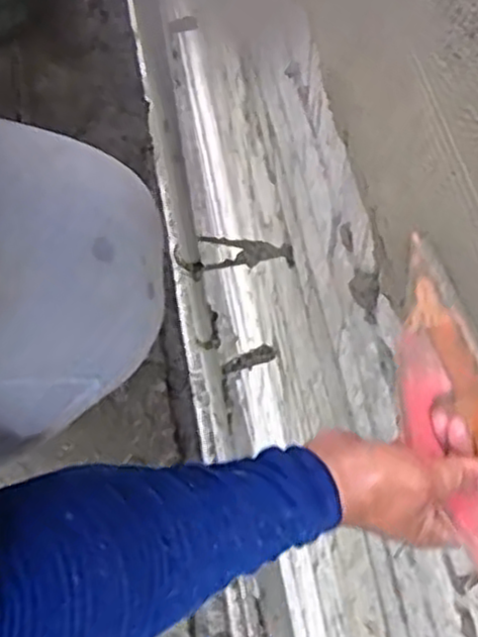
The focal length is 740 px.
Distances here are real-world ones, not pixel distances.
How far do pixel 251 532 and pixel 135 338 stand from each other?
13.7 centimetres

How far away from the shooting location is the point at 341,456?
522 millimetres

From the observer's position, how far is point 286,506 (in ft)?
1.60

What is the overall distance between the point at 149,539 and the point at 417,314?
0.31m

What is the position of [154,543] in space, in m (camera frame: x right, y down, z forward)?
(-0.045, 0.122, 0.442)

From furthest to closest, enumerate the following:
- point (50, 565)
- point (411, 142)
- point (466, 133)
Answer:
point (411, 142)
point (466, 133)
point (50, 565)

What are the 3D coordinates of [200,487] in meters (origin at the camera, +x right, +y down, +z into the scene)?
(-0.022, 0.102, 0.482)

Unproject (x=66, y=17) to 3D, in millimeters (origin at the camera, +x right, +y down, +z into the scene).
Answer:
(-235, -408, 985)

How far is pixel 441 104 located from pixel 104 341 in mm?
295

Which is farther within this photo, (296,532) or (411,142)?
(411,142)

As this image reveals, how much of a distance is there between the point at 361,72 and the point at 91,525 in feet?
1.74

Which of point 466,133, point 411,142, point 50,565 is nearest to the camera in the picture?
point 50,565

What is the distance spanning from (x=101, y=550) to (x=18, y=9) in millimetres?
778

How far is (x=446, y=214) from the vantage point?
1.843 feet

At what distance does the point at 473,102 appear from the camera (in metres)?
0.47

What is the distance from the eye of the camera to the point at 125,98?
91.7cm

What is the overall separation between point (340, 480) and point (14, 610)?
217 millimetres

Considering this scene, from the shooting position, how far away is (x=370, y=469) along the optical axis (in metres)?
0.52

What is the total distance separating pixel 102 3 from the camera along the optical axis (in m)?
1.01

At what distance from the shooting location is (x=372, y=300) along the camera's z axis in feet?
3.62

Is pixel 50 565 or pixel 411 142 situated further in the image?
pixel 411 142

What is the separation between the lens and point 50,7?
0.98 meters

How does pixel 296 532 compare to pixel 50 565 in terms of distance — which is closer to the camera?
pixel 50 565
